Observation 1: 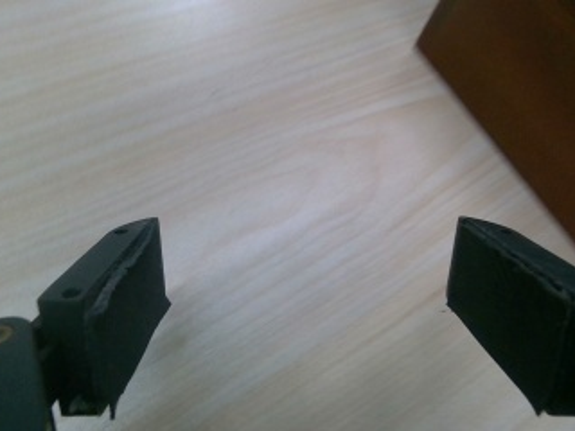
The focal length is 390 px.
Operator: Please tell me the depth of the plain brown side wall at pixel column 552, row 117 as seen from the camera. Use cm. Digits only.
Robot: 14.5
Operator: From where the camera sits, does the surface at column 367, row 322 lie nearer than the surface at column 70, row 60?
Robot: yes
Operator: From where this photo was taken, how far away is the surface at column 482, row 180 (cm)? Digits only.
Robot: 16.3
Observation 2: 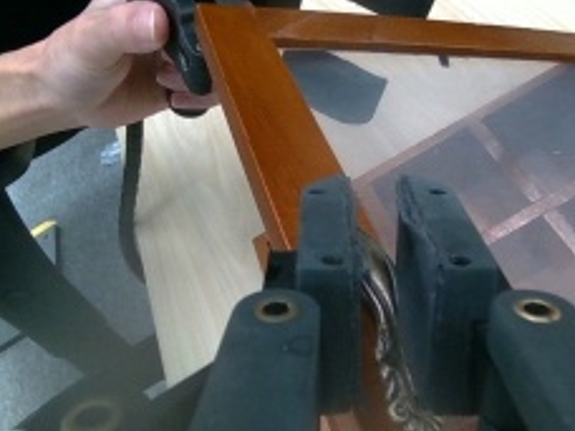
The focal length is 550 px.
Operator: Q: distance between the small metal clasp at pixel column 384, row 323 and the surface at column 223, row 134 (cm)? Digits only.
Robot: 34.8
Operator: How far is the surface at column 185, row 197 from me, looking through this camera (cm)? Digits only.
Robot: 41.6
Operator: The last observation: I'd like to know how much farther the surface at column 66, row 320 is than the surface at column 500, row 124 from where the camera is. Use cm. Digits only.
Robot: 33.8
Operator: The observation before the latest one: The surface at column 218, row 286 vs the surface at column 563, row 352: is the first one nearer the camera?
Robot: no
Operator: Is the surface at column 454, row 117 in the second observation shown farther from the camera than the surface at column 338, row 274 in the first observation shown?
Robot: yes
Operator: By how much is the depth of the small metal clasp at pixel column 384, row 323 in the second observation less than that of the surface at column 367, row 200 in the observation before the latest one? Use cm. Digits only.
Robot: 4.6
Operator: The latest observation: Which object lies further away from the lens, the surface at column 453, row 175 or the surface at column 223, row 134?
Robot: surface at column 223, row 134
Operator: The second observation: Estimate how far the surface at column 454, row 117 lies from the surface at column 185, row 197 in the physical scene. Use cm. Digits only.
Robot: 25.1
